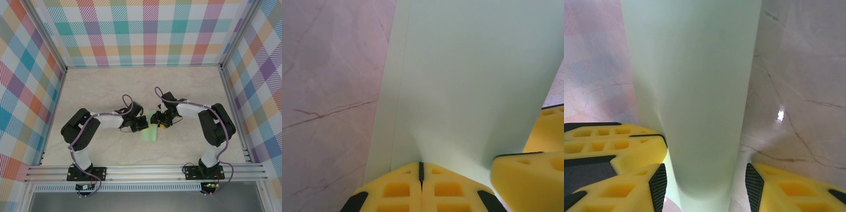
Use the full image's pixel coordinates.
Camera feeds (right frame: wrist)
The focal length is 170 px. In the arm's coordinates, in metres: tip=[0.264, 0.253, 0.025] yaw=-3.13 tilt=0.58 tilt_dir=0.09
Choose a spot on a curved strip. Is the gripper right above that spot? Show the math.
Curved strip: pixel (696, 88)
Where the gripper would land: (715, 159)
Error right in the image ≈ -0.012 m
Error up in the image ≈ 0.042 m
Image right, in the arm's axes = (cos(yaw), sin(yaw)) = (cos(-3.13), sin(-3.13)) = (-1.000, -0.012)
Image up, in the arm's axes = (-sin(yaw), cos(yaw)) = (0.012, -1.000)
Move = error right × image right + error up × image up = -0.012 × (-1.000, -0.012) + 0.042 × (0.012, -1.000) = (0.013, -0.042) m
New position = tip + move = (0.264, 0.253) + (0.013, -0.042) = (0.277, 0.211) m
Distance to move = √(0.013² + (-0.042)²) = 0.044 m
Lined up (within 0.02 m)? 0.044 ≥ 0.02, so no
